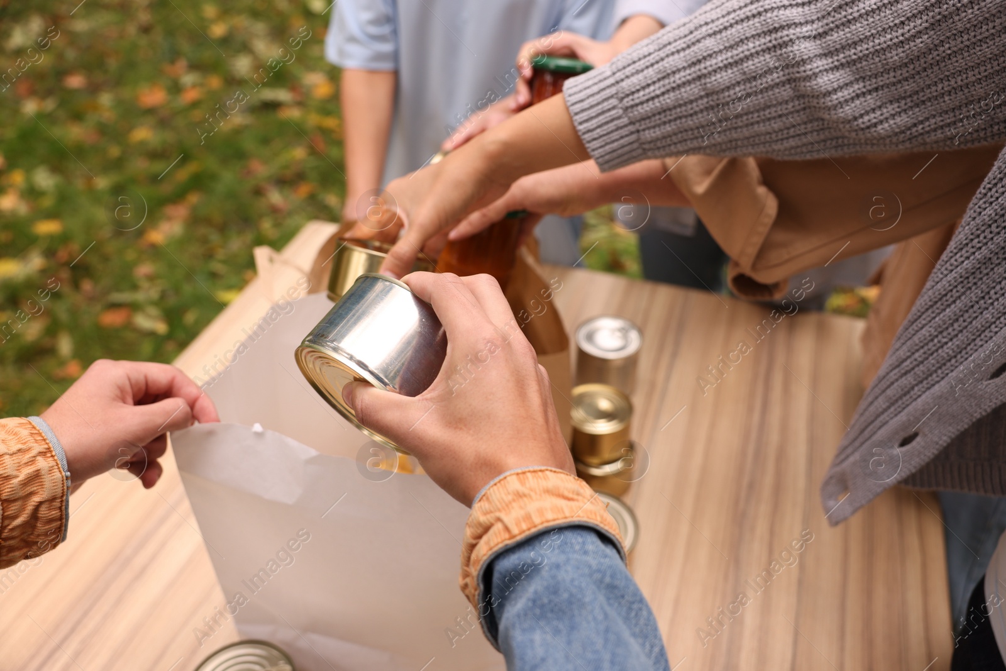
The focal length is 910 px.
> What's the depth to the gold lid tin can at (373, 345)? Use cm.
About 50.2 cm.
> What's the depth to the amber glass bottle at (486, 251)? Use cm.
About 71.2 cm.
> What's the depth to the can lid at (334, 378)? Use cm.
About 55.3 cm.
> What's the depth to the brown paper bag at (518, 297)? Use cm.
About 71.6 cm.
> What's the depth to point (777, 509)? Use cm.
About 75.6 cm.
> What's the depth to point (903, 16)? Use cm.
About 55.5 cm.
